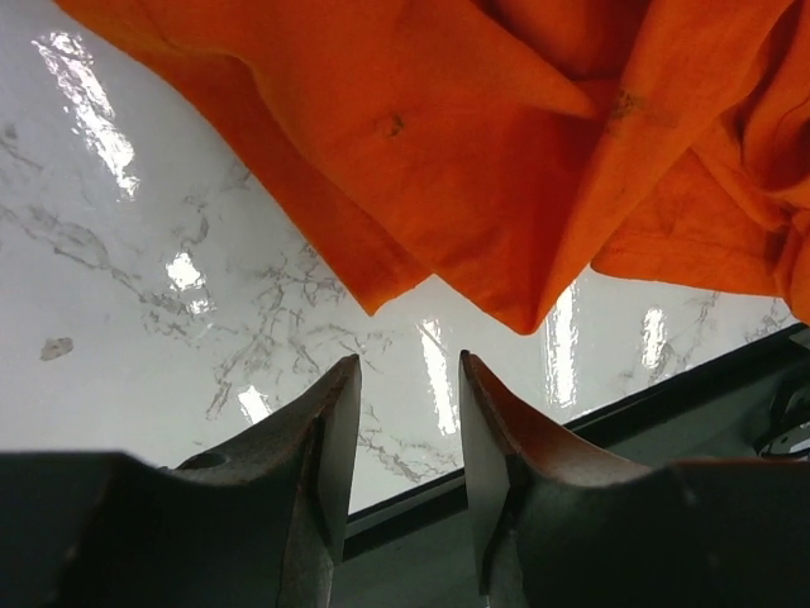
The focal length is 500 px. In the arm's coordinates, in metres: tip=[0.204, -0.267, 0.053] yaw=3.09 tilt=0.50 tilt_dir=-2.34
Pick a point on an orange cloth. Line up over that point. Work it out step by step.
Orange cloth: pixel (494, 146)
Spot straight below the gripper: (373, 310)
Error right in the image ≈ 0.041 m
Error up in the image ≈ 0.056 m
Image right, in the arm's axes = (cos(yaw), sin(yaw)) = (cos(3.09), sin(3.09)) = (-0.999, 0.052)
Image up, in the arm's axes = (-sin(yaw), cos(yaw)) = (-0.052, -0.999)
Move = error right × image right + error up × image up = 0.041 × (-0.999, 0.052) + 0.056 × (-0.052, -0.999) = (-0.044, -0.054) m
Target = tip + move = (0.204, -0.267) + (-0.044, -0.054) = (0.160, -0.321) m
Distance to move = √((-0.044)² + (-0.054)²) = 0.070 m
Already lined up (within 0.02 m)? 0.070 ≥ 0.02, so no
